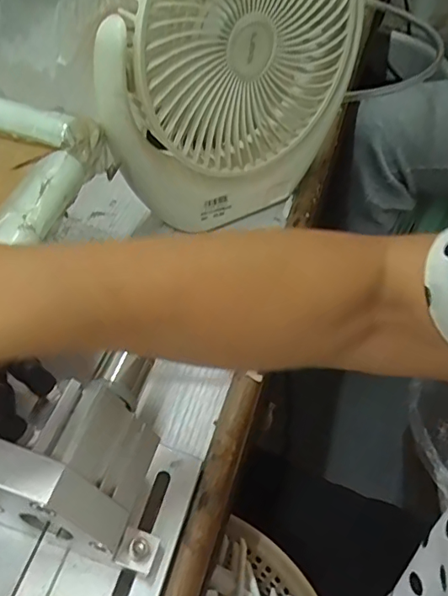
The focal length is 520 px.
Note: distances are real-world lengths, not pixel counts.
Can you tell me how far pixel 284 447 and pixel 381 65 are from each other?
77.1cm

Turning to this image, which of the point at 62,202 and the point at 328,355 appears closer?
the point at 328,355

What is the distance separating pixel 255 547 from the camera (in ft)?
1.422

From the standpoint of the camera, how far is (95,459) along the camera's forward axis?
236 millimetres

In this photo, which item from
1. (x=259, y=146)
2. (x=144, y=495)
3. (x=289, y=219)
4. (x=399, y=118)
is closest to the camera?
(x=144, y=495)

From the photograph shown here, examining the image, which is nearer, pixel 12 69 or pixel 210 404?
pixel 210 404

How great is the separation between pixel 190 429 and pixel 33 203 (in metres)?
0.169

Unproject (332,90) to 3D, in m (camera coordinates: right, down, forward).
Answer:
(0.082, -0.155, 0.438)

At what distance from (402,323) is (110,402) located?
143 millimetres

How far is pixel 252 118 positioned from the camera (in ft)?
1.354

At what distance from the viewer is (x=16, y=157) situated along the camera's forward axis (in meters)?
0.338

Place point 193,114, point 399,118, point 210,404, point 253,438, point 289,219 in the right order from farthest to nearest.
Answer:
point 253,438 → point 399,118 → point 289,219 → point 193,114 → point 210,404

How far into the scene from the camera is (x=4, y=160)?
0.334m

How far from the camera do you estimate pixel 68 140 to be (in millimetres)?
343

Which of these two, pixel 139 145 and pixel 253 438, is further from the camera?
pixel 253 438

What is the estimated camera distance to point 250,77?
1.297ft

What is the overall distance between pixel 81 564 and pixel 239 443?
4.71 inches

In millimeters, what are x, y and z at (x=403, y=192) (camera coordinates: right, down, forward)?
(242, -136, 752)

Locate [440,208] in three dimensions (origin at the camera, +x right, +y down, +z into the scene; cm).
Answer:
(32.5, -12.8, 83.9)

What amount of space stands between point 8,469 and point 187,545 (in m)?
0.117

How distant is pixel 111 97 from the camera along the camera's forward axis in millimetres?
357

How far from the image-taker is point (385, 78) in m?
1.130

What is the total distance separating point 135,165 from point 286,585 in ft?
1.185
